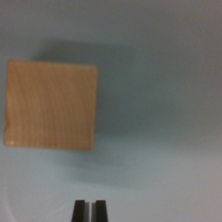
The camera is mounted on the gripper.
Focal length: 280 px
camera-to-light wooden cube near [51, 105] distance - 5 inches
